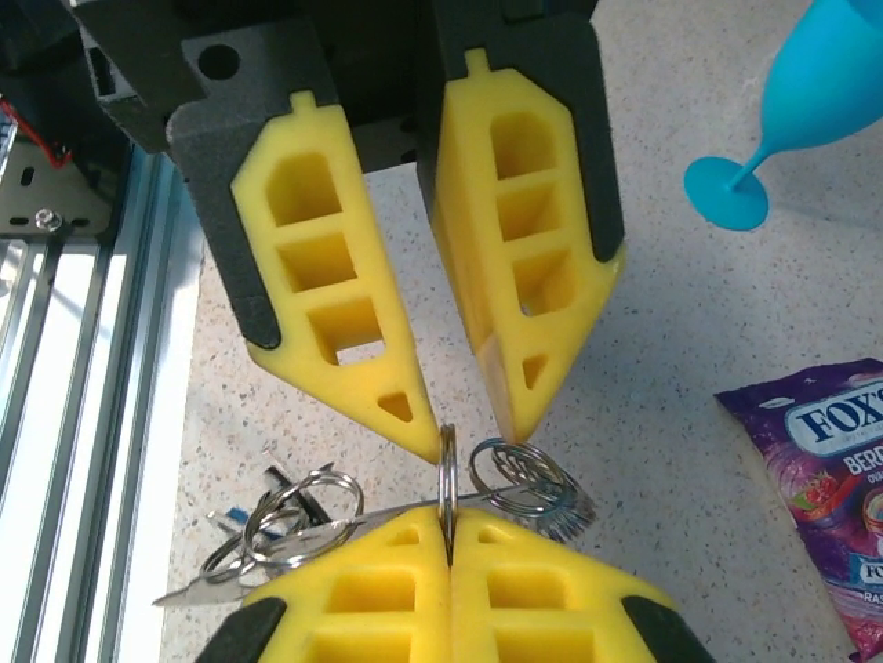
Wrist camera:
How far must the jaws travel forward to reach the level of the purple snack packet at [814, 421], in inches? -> approx. 8.5 inches
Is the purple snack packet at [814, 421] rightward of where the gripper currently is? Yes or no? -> yes
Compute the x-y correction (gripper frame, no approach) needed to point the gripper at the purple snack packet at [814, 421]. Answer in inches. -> 9.2 inches right and 5.0 inches down
